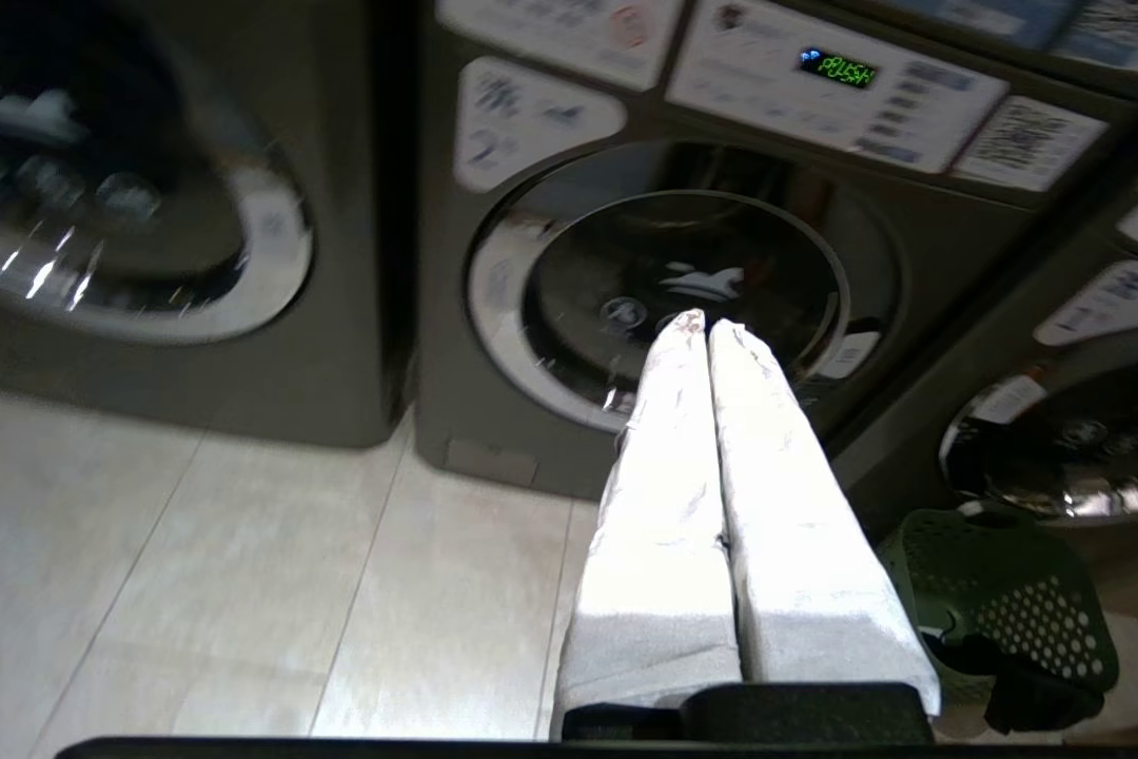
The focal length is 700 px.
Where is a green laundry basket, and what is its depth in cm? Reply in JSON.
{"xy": [992, 581], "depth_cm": 135.0}
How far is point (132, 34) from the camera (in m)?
0.628
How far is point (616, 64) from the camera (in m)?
0.613
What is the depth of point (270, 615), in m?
1.108
